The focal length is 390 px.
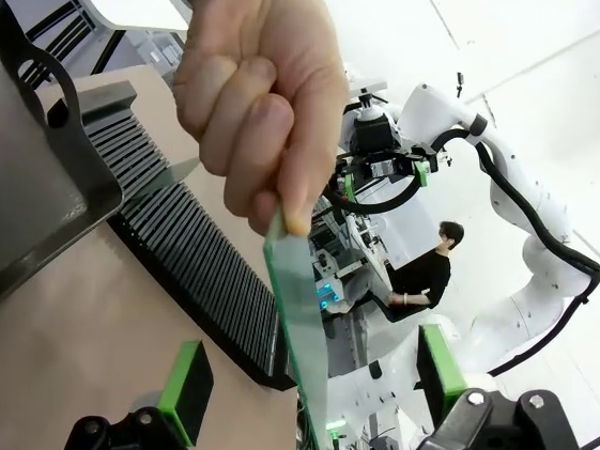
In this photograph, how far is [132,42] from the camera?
2.813 meters

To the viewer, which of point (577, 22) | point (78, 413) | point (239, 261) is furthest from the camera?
point (577, 22)

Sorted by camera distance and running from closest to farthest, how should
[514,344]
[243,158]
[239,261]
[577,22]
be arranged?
[243,158], [239,261], [514,344], [577,22]

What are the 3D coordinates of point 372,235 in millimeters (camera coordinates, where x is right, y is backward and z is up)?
(533, -2808, -78)

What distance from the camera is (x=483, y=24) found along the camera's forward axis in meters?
3.437

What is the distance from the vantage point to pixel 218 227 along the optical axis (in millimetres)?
618

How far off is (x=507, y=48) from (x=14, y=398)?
15.183 feet

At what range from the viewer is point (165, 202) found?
509 millimetres

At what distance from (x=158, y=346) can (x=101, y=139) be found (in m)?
0.264

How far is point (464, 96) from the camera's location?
3.887 m

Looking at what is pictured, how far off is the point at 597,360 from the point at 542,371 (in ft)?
1.665

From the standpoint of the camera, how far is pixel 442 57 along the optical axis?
3.701 m

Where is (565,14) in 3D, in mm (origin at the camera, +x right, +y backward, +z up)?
(2979, -3161, 2394)

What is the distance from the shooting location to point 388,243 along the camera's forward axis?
2661 mm

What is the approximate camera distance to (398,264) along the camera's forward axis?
8.899 ft

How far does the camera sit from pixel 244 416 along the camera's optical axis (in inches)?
17.69

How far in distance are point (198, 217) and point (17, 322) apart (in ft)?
1.135

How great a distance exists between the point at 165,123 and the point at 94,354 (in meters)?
0.465

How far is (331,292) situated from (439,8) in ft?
10.108

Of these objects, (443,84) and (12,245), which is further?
(443,84)

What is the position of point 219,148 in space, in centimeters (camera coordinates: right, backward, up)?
(-3.9, -18.1, 3.7)

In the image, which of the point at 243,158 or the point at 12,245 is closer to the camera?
the point at 243,158

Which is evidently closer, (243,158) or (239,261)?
(243,158)
